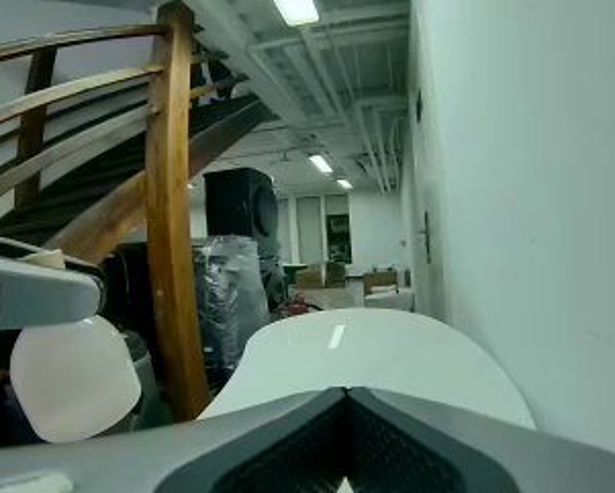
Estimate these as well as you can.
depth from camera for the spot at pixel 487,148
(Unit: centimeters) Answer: 53.3cm or so.
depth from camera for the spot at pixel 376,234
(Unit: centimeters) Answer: 383.2cm or so.
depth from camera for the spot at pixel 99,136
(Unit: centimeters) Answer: 101.7cm or so.
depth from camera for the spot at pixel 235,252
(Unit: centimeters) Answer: 188.9cm or so.
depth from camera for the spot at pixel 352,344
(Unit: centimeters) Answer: 74.9cm or so.
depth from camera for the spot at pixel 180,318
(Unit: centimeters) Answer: 134.4cm or so.
